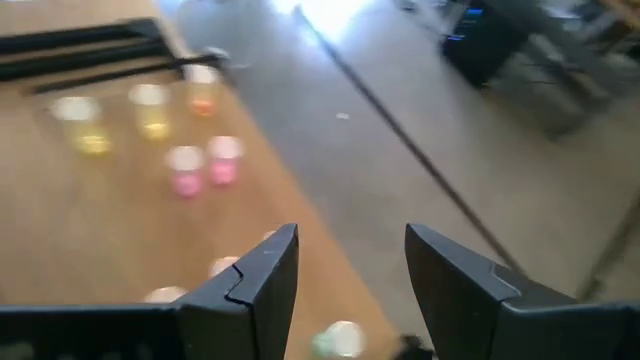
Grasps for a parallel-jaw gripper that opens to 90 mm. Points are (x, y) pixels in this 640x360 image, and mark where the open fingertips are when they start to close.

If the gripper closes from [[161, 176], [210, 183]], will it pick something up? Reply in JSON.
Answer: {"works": true}

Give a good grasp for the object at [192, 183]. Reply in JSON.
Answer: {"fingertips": [[161, 174], [211, 178]]}

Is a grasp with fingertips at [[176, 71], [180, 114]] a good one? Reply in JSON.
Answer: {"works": false, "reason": "slips"}

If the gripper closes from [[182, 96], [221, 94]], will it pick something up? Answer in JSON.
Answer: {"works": true}

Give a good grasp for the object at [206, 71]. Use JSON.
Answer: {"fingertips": [[179, 92], [223, 94]]}

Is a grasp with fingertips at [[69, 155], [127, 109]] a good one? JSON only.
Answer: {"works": false, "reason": "finger_hits_object"}

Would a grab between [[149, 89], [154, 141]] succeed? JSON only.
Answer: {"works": true}

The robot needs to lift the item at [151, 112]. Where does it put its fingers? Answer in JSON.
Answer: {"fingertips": [[128, 115], [176, 113]]}

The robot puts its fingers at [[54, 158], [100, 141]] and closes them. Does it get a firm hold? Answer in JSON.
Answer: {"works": false, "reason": "finger_hits_object"}

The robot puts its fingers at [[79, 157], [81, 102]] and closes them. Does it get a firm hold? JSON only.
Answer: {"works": true}

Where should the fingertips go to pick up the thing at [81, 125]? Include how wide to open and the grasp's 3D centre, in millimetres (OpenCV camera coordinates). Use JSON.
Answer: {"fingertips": [[72, 158], [99, 104]], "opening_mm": 65, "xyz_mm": [-228, -48, 305]}

